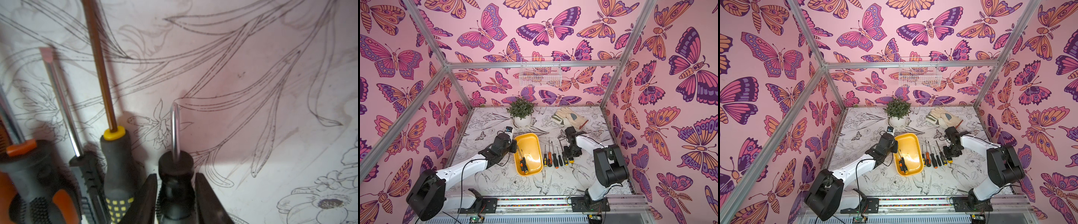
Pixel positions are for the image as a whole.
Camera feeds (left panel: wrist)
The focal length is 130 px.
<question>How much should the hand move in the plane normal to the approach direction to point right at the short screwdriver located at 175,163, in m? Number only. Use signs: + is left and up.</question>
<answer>[0.001, 0.018]</answer>
